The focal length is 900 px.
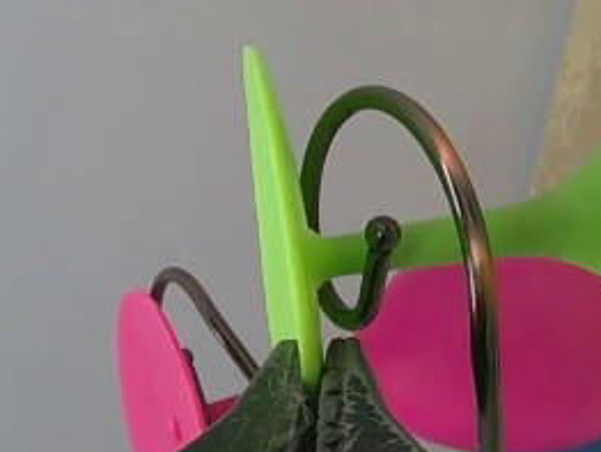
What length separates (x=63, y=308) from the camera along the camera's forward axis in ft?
1.623

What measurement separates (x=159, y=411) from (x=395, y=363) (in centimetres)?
6.6

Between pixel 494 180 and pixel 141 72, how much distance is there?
25.7 cm

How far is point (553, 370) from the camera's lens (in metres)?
0.245

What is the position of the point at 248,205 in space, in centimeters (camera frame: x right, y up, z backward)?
(-2.9, 1.2, -51.8)

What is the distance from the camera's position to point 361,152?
0.537 metres

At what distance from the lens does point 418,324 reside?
0.253m

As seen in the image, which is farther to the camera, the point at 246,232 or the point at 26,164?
the point at 246,232

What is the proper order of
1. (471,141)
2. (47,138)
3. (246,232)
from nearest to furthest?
(47,138) < (246,232) < (471,141)

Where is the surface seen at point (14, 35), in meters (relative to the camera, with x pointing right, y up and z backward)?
(-0.130, 0.087, -0.418)

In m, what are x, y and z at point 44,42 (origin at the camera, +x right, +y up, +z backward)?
(-0.119, 0.086, -0.425)

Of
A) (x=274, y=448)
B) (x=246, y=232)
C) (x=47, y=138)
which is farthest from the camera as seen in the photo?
(x=246, y=232)

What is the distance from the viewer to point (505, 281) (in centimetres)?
25.2

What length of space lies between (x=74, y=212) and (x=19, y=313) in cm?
6.3

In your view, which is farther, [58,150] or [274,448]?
[58,150]

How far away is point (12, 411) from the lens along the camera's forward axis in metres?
0.510

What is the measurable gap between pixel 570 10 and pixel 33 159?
0.330 meters

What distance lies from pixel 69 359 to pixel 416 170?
0.771 ft

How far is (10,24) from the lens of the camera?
414 mm

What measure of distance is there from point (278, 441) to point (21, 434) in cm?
45.8

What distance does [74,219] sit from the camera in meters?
0.473

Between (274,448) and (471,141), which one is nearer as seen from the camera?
(274,448)

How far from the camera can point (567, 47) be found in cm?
54.8
